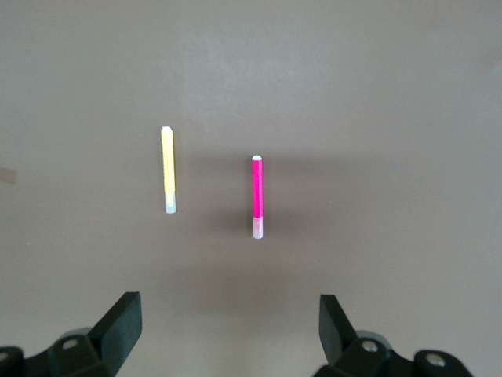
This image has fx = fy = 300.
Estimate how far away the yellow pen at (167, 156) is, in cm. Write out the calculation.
Actual size ≈ 13.5 cm
Edges: (166, 126), (170, 212)
Size in the image = √((170 - 166)² + (212 - 126)²) = 86 px
Distance = focal length · actual size / size in the image = 300 · 13.5 / 86 = 47.1 cm
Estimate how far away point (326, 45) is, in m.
0.430
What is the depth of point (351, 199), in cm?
48.6
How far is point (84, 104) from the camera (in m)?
0.447
